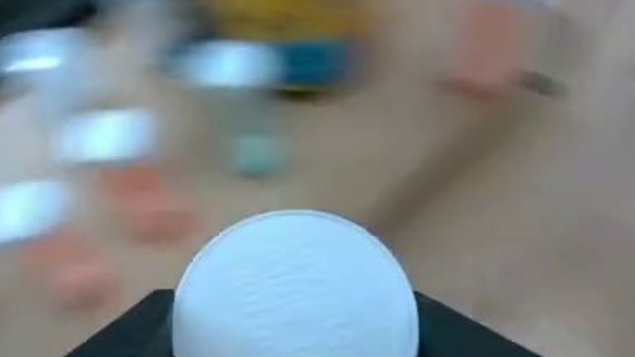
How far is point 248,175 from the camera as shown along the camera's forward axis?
251mm

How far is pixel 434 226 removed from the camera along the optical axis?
0.921 ft

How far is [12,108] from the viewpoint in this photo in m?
0.290

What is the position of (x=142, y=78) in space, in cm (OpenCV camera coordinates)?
(-10.6, -6.0, 31.6)

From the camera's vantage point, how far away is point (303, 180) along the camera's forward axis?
0.815ft

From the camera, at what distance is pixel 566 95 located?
32.2 cm

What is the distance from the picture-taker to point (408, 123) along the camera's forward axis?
10.35 inches

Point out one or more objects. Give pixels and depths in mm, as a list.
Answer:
- white cap (295, 351): 93 mm

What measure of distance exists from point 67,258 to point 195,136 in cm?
8.6

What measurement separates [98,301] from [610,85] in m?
0.292

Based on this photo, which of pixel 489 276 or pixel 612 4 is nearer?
pixel 489 276

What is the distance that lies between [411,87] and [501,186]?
70 mm

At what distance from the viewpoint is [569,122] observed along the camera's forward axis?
311mm

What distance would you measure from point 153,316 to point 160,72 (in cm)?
26.1

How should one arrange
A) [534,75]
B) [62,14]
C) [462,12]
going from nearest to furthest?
[462,12] → [534,75] → [62,14]

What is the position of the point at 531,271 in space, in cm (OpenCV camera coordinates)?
(9.8, 4.4, 26.4)

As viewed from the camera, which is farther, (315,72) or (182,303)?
(315,72)

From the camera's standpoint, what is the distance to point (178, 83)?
1.031ft
